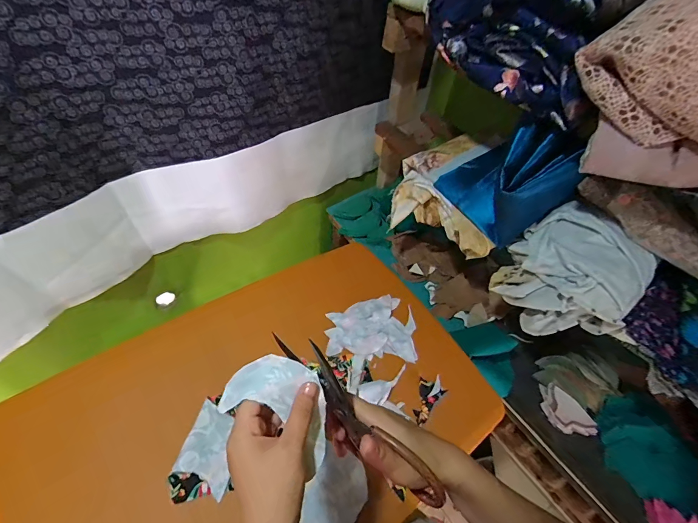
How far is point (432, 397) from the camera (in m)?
0.602
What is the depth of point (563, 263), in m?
0.508
